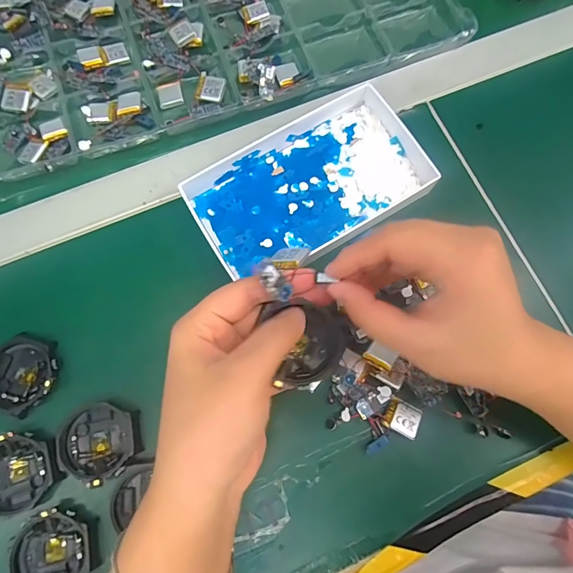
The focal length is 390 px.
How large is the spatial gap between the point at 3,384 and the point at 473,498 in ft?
1.092

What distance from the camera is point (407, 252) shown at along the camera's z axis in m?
0.185

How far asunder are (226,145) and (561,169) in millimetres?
478

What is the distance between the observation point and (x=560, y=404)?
0.734ft

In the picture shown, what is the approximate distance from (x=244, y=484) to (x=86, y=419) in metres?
0.137

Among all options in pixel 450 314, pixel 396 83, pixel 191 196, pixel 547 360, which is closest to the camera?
pixel 450 314

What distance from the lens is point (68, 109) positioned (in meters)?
0.332

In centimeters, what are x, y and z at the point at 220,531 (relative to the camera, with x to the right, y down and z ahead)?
(-3.3, 12.0, 19.3)

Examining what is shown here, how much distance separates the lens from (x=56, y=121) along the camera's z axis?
33.6 centimetres

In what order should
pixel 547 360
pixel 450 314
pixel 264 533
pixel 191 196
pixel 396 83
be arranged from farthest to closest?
1. pixel 396 83
2. pixel 191 196
3. pixel 264 533
4. pixel 547 360
5. pixel 450 314

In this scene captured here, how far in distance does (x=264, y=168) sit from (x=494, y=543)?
37.7cm

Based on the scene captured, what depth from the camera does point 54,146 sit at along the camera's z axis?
0.326 meters

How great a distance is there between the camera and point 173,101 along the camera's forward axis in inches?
13.42

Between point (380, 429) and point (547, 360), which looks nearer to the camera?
point (547, 360)

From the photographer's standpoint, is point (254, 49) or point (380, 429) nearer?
point (380, 429)

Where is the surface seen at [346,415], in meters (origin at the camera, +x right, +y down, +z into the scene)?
(0.040, 0.087, 0.265)

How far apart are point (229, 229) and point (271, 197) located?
42 mm

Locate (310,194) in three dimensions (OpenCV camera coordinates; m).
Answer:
(0.019, -0.073, 0.312)

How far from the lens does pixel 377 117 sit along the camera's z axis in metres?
0.323

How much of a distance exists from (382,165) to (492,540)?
33.8 centimetres

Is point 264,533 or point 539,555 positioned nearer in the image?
point 264,533

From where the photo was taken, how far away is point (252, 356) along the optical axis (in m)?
0.195

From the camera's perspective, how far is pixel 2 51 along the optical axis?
0.342 metres
